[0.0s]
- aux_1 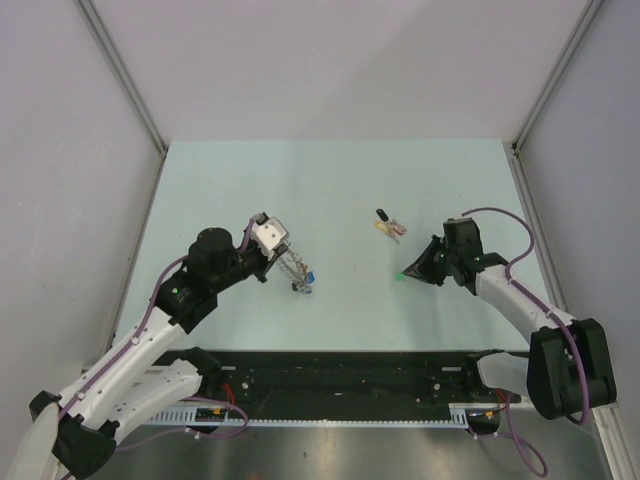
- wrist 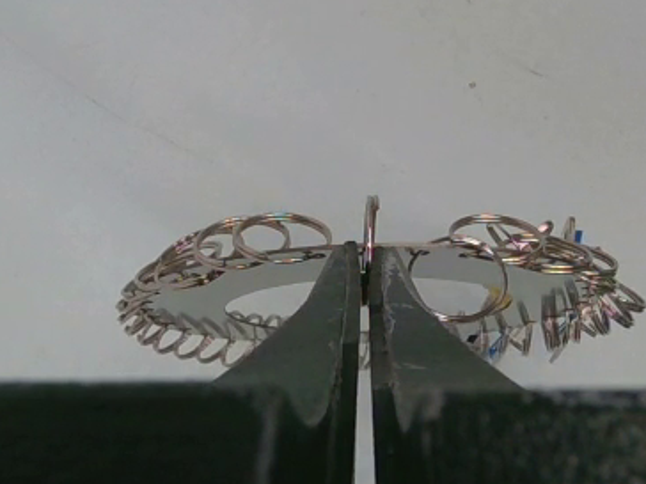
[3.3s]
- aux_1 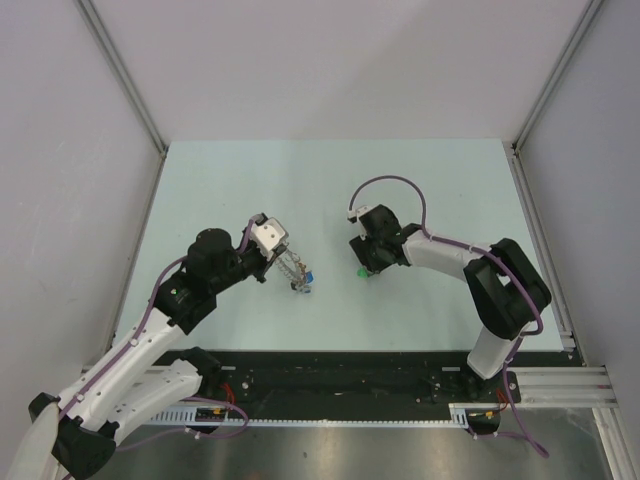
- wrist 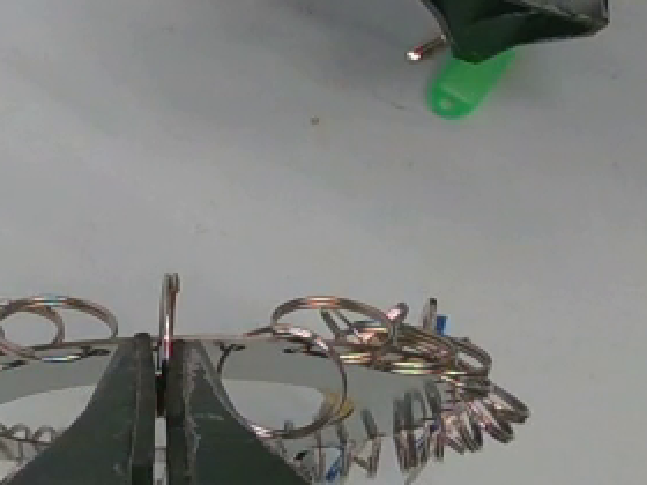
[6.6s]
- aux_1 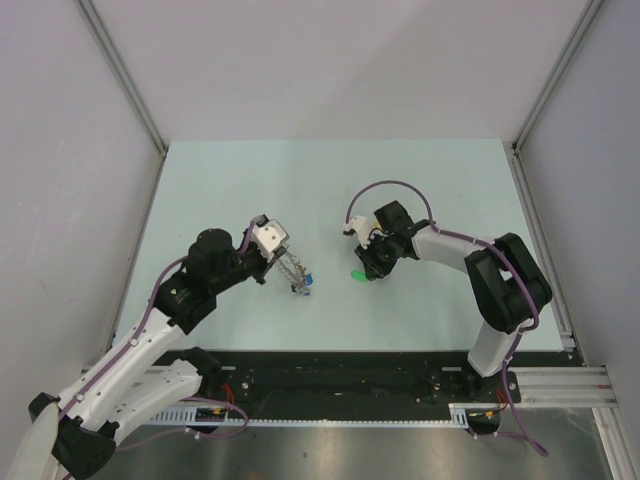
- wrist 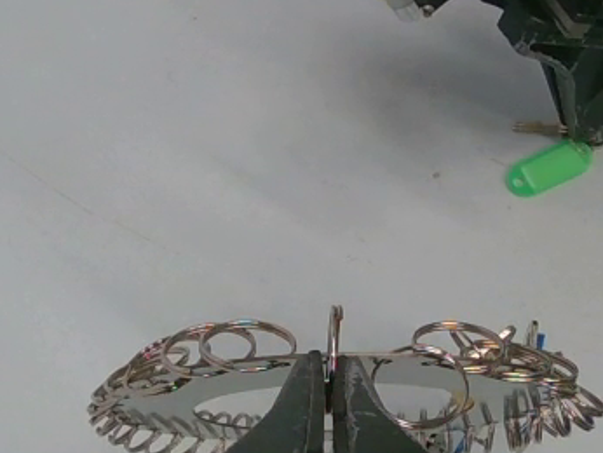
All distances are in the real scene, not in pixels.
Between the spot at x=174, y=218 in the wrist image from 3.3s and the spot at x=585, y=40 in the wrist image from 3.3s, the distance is nineteen centimetres.
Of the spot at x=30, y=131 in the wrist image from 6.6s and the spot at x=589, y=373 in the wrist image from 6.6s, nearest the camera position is the spot at x=589, y=373 in the wrist image from 6.6s.
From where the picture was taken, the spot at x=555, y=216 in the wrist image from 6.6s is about thirty-seven centimetres away.
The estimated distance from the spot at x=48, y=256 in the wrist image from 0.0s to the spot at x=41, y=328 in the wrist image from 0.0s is four centimetres.
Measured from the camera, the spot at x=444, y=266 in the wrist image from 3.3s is thirty-eight centimetres away.
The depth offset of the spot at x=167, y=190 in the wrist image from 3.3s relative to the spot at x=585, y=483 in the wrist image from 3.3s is five centimetres.
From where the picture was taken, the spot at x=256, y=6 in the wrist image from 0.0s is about forty-five centimetres away.
